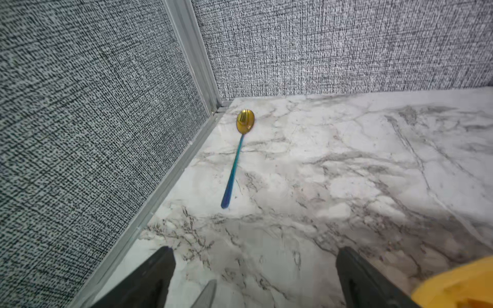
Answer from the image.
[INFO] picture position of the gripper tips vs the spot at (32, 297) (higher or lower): higher
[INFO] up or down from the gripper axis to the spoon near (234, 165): down
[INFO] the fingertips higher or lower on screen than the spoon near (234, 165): lower
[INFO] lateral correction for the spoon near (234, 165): left
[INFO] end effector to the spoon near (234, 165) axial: 0.171 meters
